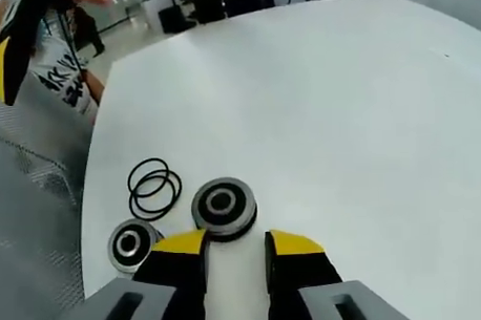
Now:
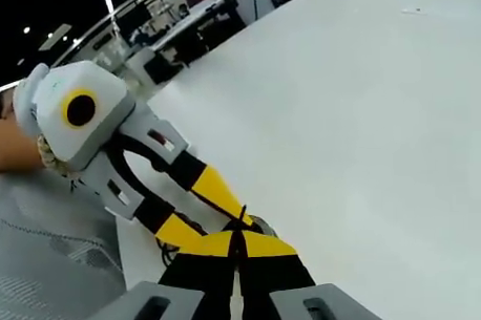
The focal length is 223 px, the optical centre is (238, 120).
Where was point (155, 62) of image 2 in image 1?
[171, 11]
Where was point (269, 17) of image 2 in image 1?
[301, 6]
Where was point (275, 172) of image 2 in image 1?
[269, 152]
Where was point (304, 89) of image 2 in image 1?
[318, 83]
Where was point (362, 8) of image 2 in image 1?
[395, 33]
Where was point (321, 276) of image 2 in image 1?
hidden
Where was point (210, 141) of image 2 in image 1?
[210, 100]
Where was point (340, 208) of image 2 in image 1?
[326, 208]
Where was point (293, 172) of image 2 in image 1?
[288, 157]
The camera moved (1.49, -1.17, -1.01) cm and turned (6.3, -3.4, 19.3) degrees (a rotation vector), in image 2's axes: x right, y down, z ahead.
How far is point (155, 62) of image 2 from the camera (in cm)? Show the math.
In image 1: (171, 11)
Lens distortion: too large to triangulate
Estimated depth: about 304.5 cm
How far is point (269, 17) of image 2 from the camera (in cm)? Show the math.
In image 1: (301, 6)
Lens distortion: too large to triangulate
Estimated depth: about 58.9 cm
